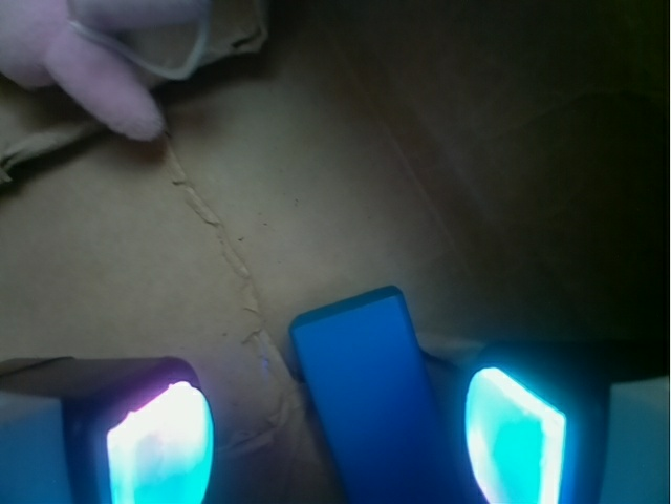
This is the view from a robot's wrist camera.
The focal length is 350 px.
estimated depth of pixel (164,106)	0.113 m
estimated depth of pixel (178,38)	0.078 m
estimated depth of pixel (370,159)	0.115 m
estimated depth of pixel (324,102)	0.115 m
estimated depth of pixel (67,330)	0.104 m
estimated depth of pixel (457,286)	0.111 m
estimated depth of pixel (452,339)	0.109 m
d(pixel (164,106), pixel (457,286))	0.114 m
